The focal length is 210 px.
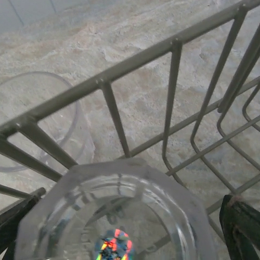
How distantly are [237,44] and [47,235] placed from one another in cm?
31.4

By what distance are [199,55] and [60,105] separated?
258mm

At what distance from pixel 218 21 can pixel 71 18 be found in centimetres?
32.7

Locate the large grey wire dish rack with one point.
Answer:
(113,82)

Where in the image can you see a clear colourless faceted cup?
(118, 206)

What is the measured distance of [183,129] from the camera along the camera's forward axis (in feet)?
0.77

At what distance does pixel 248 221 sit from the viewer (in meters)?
0.07

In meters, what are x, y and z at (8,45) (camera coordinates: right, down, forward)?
(-0.190, -0.133, 0.327)

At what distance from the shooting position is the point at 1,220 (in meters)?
0.07

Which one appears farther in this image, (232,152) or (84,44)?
(84,44)

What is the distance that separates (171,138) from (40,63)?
21.5cm

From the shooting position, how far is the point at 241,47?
28.2 centimetres

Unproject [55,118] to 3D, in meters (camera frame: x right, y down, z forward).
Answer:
(-0.090, -0.014, 0.255)

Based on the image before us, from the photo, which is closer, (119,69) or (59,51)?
(119,69)

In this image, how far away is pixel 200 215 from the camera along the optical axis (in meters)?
0.07

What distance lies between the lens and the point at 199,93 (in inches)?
10.06

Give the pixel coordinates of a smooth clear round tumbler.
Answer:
(23, 94)

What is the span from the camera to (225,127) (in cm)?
23.2

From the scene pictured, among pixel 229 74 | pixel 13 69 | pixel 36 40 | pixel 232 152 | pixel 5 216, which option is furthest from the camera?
pixel 36 40

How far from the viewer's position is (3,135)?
64 mm
